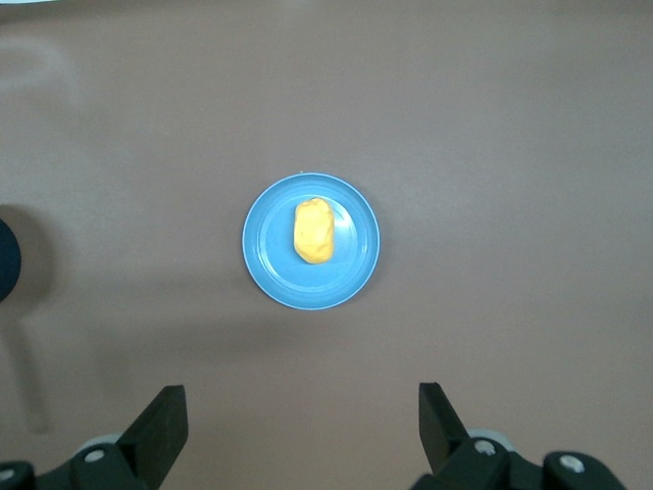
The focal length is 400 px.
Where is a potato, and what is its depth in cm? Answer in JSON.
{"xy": [314, 232], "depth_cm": 54.3}
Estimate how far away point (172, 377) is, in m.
0.60
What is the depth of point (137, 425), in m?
0.12
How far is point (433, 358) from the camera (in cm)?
59.4
